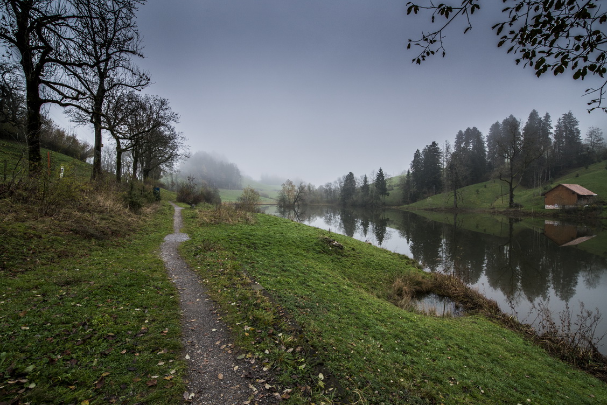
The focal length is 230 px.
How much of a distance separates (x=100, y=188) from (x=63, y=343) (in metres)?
12.0

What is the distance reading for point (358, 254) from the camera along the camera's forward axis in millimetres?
13016

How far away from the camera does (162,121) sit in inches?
977

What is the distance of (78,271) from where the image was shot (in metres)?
5.49

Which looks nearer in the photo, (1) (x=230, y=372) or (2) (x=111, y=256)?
(1) (x=230, y=372)

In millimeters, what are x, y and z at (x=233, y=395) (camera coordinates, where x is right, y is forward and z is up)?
(-943, 3025, -2591)

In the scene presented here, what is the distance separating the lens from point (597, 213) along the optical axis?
3200 cm

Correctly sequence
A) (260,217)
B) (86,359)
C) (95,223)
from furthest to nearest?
(260,217) > (95,223) > (86,359)

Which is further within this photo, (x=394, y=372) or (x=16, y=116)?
(x=16, y=116)

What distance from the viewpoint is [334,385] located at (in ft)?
11.1

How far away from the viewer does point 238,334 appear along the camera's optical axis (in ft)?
13.9

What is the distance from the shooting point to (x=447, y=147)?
206 ft

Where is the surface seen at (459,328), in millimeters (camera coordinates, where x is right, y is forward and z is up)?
(4623, 6772, -3736)

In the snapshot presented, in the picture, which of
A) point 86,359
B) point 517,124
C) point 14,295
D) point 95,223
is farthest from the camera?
point 517,124

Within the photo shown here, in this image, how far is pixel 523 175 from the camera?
184 feet

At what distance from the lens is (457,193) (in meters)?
56.5

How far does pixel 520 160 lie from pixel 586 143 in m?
23.2

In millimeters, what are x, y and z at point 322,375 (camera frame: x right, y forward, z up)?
(291, 3553, -2709)

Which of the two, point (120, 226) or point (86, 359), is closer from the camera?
point (86, 359)

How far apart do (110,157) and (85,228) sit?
1989 inches

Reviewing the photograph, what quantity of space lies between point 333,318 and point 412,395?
2.12 m

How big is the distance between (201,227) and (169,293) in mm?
8287

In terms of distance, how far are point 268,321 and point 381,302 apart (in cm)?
470
